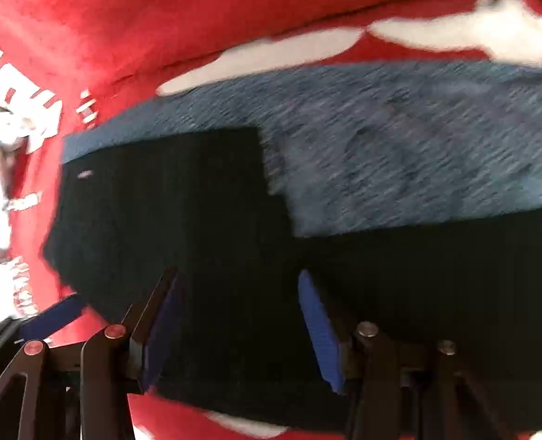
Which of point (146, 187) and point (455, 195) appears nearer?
point (455, 195)

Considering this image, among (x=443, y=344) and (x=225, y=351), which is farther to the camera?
(x=225, y=351)

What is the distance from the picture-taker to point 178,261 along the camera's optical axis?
178mm

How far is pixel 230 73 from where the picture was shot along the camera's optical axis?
0.652 ft

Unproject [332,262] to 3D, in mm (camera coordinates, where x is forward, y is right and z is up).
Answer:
(136, 30, -21)

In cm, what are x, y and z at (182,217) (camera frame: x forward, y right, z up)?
(17.9, -5.7, 0.1)

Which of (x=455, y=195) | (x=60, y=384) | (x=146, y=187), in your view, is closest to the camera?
(x=60, y=384)

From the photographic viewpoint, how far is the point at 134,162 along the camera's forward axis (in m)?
0.207

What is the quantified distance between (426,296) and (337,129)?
0.092 meters

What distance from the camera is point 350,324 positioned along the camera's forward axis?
0.088 m

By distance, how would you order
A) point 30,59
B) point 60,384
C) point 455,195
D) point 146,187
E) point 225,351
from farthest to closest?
point 30,59 > point 146,187 > point 225,351 > point 455,195 > point 60,384

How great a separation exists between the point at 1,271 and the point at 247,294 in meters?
0.732

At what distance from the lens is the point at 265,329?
0.480ft

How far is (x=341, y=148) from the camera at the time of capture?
0.139 m

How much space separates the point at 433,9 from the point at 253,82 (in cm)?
13.0

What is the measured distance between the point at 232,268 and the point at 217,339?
4.4 centimetres

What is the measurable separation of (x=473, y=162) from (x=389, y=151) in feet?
0.143

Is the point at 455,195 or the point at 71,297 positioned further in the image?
the point at 71,297

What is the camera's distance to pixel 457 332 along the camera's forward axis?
104 millimetres

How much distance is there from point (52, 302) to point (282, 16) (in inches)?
20.14

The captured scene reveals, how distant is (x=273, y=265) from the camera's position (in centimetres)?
15.0

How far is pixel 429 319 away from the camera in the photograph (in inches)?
4.39

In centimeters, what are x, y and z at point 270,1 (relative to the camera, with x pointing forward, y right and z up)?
(15.3, 0.4, 14.6)
